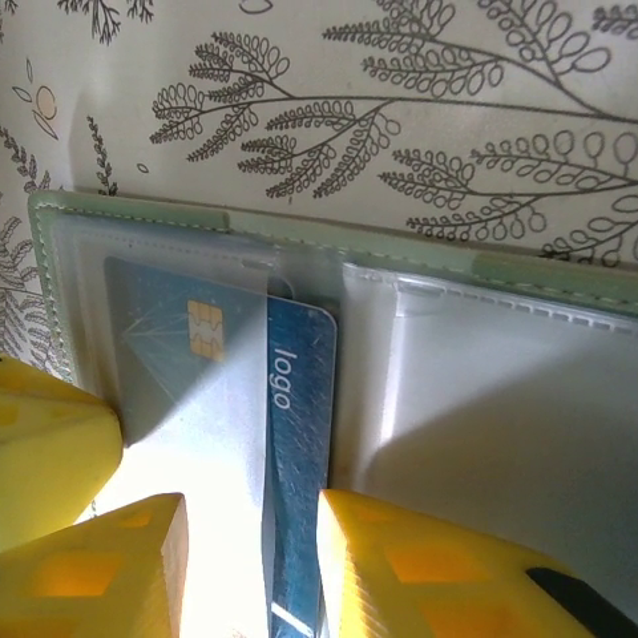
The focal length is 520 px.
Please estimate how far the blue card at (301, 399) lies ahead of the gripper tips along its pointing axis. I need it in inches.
0.5 in

